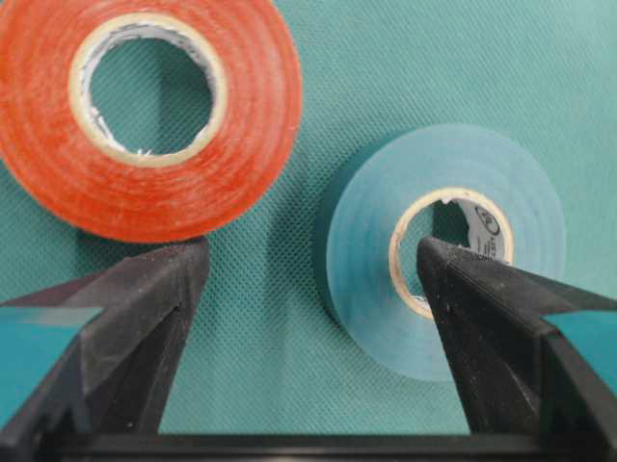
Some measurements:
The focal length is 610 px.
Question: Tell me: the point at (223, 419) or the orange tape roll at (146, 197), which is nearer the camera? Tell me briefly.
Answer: The orange tape roll at (146, 197) is closer to the camera.

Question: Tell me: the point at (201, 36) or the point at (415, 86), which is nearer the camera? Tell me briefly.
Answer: The point at (201, 36) is closer to the camera.

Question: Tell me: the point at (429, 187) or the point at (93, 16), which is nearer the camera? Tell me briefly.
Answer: The point at (93, 16) is closer to the camera.

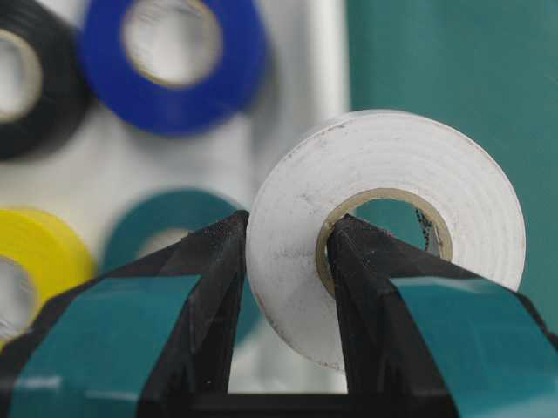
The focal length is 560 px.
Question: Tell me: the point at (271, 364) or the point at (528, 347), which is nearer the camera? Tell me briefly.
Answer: The point at (528, 347) is closer to the camera.

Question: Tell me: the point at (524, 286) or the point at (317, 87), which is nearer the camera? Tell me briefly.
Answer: The point at (317, 87) is closer to the camera.

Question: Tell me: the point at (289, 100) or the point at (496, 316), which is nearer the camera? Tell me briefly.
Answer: The point at (496, 316) is closer to the camera.

